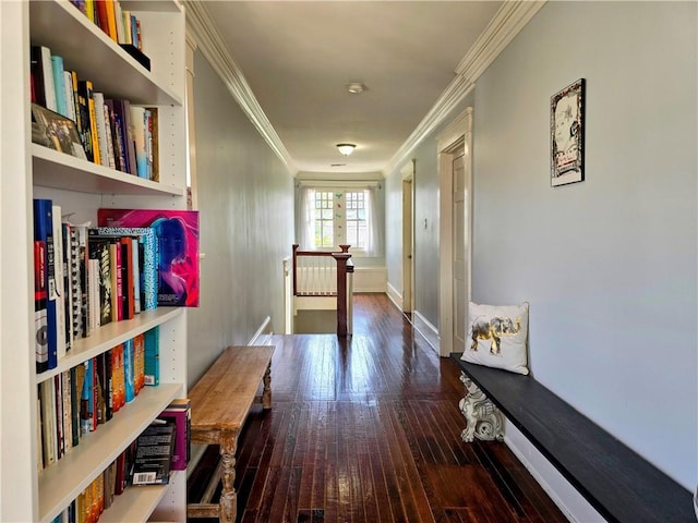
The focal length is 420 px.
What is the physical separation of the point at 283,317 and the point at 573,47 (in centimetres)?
518

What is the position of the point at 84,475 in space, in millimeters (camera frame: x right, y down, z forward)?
(-570, 462, 909)

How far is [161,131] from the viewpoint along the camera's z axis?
4.65 feet

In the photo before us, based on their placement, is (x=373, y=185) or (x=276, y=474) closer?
(x=276, y=474)

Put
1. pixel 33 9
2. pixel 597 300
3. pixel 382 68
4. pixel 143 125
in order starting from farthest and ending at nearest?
pixel 382 68 → pixel 597 300 → pixel 143 125 → pixel 33 9

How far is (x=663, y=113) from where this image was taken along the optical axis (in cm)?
129

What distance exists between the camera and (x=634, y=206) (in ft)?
4.67

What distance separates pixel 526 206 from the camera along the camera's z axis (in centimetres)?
226

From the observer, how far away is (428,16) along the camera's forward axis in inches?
90.5

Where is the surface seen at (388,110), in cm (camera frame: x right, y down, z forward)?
(40, -150, 419)

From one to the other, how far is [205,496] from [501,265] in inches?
80.7

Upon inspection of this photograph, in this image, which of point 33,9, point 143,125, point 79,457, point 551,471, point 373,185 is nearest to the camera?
point 33,9

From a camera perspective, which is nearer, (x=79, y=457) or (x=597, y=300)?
(x=79, y=457)

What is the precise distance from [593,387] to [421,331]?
355cm

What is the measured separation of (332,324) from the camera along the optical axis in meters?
7.50

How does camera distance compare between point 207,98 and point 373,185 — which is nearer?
point 207,98

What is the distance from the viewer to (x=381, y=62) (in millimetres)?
2947

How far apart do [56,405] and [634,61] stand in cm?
198

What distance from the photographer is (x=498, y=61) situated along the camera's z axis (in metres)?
2.59

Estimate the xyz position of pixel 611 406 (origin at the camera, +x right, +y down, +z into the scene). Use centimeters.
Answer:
(97, 54, 156)

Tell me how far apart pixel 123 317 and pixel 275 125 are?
13.0 feet

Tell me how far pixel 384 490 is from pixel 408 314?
4.62 meters

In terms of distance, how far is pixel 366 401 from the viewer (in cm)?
316
